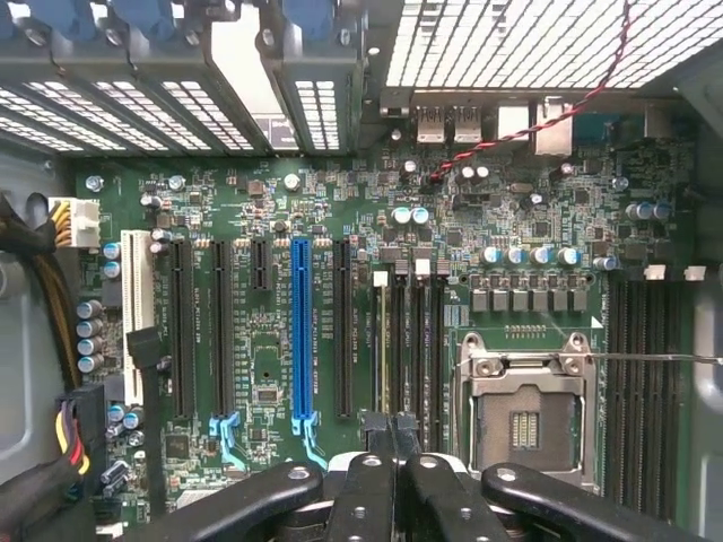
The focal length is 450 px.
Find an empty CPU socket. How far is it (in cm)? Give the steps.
Position in the image: (525, 422)
Edge pixels: (468, 410), (594, 410)
Size in pixels = 594 - 468 = 126 px
Real size ≈ 6.9 cm
Depth = focal length × real size / size in pixels = 450 × 6.9 / 126 = 24.6 cm
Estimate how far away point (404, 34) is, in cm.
14.5
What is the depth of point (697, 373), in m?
0.235
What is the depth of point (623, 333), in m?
0.232
